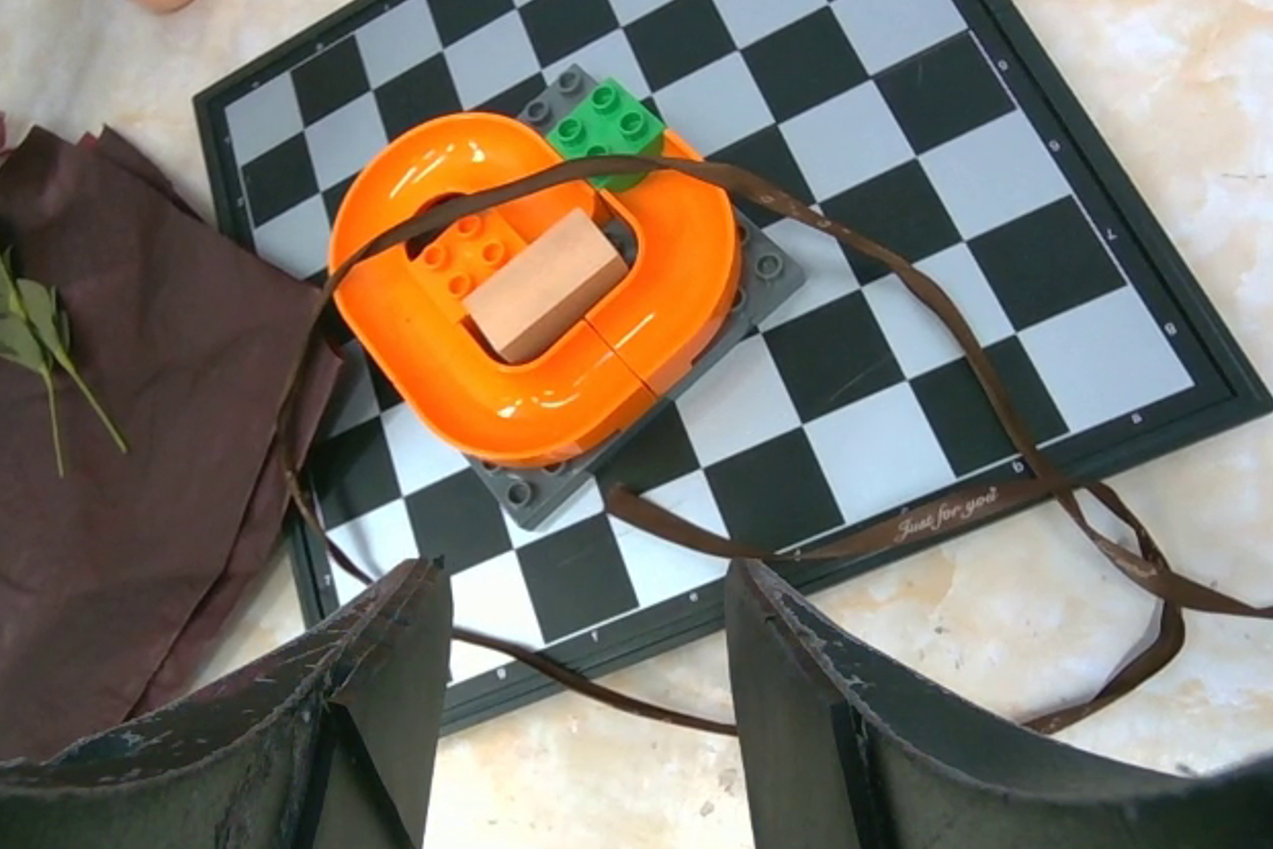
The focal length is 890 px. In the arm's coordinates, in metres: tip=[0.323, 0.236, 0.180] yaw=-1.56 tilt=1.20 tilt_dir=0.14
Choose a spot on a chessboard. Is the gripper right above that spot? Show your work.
Chessboard: at (854, 76)
Going straight down, the gripper lands at: (733, 656)
Gap right in the image ≈ 0.054 m
Gap up in the image ≈ 0.196 m
Image right, in the arm's axes = (cos(yaw), sin(yaw)) = (cos(-1.56), sin(-1.56)) = (0.011, -1.000)
Image up, in the arm's axes = (-sin(yaw), cos(yaw)) = (1.000, 0.011)
Move = gap right * image right + gap up * image up = 0.054 * (0.011, -1.000) + 0.196 * (1.000, 0.011) = (0.197, -0.052) m
Goal = tip + move = (0.323, 0.236) + (0.197, -0.052) = (0.520, 0.184) m
Length of the move = sqrt(0.197^2 + (-0.052)^2) = 0.204 m
Lined up (within 0.02 m)? 0.204 >= 0.02, so no
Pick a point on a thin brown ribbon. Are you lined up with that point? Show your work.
Thin brown ribbon: at (944, 516)
Going straight down, the gripper lands at: (733, 656)
Gap right in the image ≈ 0.065 m
Gap up in the image ≈ 0.035 m
Image right, in the arm's axes = (cos(yaw), sin(yaw)) = (cos(-1.56), sin(-1.56)) = (0.011, -1.000)
Image up, in the arm's axes = (-sin(yaw), cos(yaw)) = (1.000, 0.011)
Move = gap right * image right + gap up * image up = 0.065 * (0.011, -1.000) + 0.035 * (1.000, 0.011) = (0.036, -0.065) m
Goal = tip + move = (0.323, 0.236) + (0.036, -0.065) = (0.359, 0.171) m
Length of the move = sqrt(0.036^2 + (-0.065)^2) = 0.074 m
Lined up (within 0.02 m)? 0.074 >= 0.02, so no
